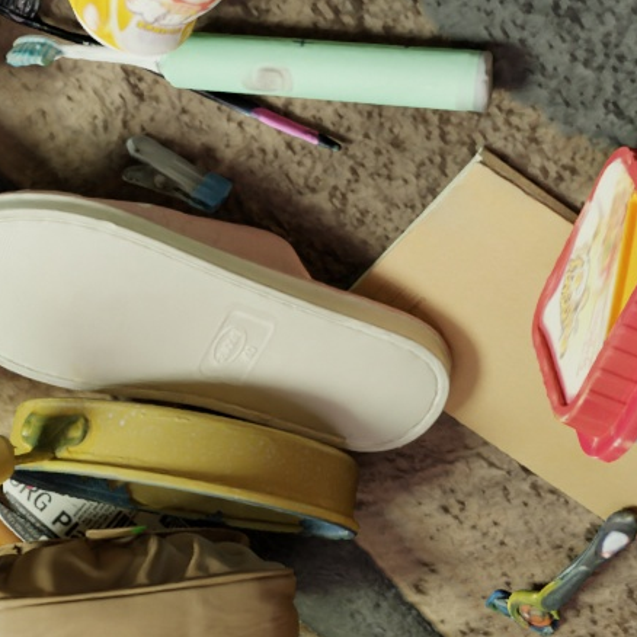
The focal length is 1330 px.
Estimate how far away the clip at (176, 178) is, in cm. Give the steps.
Edges: (124, 143), (229, 195)
True size ≈ 5.8 cm
Size in the image = √((229 − 124)² + (195 − 143)²) = 117 px
Distance = focal length × true size ÷ size in the image = 1330 × 5.8 ÷ 117 = 65.9 cm
